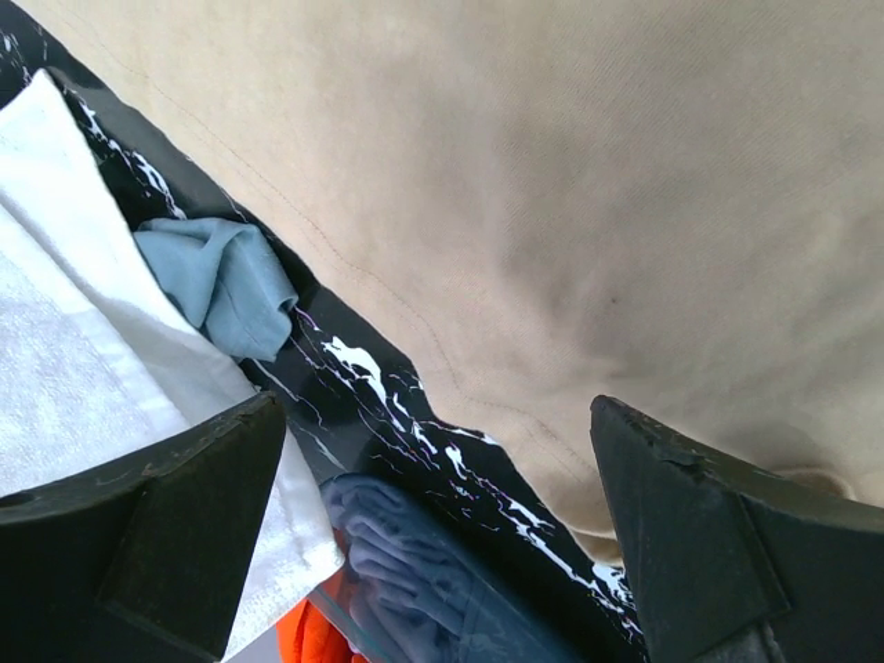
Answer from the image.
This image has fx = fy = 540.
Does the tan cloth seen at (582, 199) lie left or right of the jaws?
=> Right.
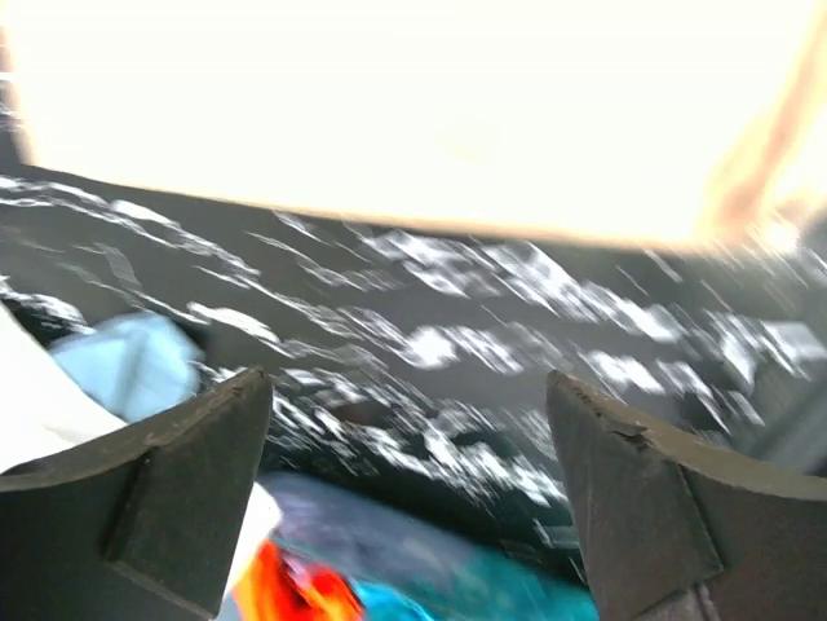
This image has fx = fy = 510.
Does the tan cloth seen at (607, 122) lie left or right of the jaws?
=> Right.
